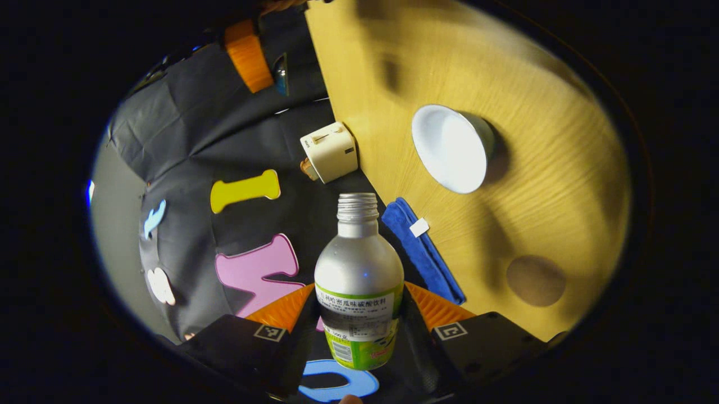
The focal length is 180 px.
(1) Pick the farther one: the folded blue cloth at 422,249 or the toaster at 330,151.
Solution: the toaster
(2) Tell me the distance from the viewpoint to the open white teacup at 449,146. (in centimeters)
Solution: 12.3 centimeters
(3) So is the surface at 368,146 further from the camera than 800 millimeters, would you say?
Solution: no
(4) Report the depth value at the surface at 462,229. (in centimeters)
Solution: 22.6 centimeters
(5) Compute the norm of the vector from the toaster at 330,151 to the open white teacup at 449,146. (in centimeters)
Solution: 44.7 centimeters
